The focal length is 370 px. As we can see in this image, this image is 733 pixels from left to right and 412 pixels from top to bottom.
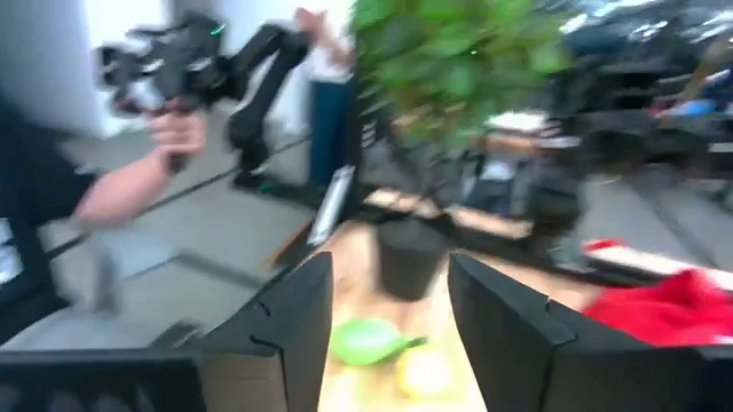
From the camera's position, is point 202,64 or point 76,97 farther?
point 76,97

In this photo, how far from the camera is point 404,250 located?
489mm

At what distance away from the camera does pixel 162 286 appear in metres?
1.863

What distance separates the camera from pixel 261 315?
0.225 feet

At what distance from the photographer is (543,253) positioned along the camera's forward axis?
650 mm

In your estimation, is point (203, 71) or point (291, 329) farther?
point (203, 71)

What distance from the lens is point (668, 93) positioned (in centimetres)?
37.3

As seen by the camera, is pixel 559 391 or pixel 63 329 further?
pixel 63 329

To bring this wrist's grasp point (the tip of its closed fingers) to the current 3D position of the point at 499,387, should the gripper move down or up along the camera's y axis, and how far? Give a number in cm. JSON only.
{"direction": "down", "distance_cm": 2.2}

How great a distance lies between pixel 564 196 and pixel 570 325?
0.600m

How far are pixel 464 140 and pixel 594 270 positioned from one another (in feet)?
1.362

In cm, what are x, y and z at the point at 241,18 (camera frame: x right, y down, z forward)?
(-116.9, -178.2, 356.7)

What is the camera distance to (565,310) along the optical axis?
0.072 metres

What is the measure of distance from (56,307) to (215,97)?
1.572ft

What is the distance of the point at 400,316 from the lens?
509 millimetres

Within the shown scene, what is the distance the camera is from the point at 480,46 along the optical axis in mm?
343

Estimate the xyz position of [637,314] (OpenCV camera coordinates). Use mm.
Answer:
(379, 151, 510)

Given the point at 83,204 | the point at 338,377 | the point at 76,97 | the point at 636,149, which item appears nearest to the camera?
the point at 636,149

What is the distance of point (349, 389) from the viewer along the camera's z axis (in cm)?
39.5

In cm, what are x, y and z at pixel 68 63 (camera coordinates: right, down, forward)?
(-239.0, -114.3, 300.1)

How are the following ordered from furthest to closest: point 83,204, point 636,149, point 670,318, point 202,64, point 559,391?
point 83,204 > point 202,64 > point 670,318 > point 636,149 > point 559,391

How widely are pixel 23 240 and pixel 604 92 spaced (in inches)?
33.59

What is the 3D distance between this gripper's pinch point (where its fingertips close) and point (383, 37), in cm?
31.5

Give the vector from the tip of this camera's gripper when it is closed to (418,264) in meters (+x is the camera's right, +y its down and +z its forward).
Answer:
(0.063, 0.062, 0.388)

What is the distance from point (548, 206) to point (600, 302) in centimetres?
16.1

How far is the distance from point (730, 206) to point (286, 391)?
4819 millimetres

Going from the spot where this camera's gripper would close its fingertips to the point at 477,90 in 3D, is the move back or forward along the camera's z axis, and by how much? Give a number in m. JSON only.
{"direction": "forward", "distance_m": 0.255}
